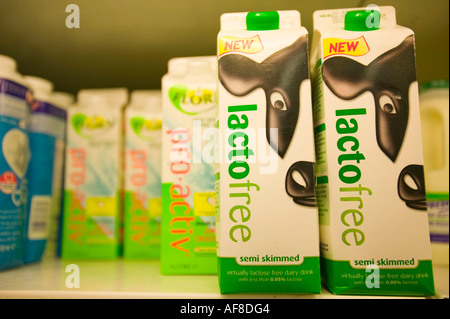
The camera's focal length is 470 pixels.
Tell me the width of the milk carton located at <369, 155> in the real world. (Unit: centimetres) 8.5 centimetres
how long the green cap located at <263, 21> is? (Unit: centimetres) 2.9 centimetres
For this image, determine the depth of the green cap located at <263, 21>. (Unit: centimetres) 40.7 centimetres
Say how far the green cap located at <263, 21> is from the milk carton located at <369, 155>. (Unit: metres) 0.145 metres
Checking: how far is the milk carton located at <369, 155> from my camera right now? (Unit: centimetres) 38.2 centimetres
